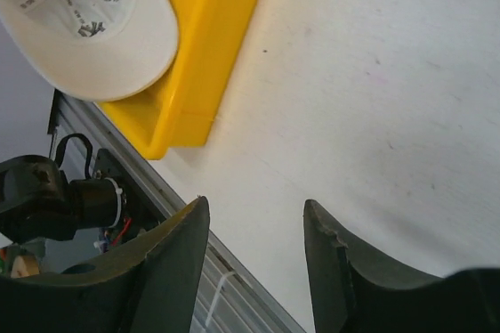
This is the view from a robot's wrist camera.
Operator: Pushing the white cap located at 88,14 rightward: does that bring it nearer the image centre?
Robot: yes
Operator: If someone accidentally deleted half the image and the white cap located at 88,14 survived, which half went, left or right?
Robot: right
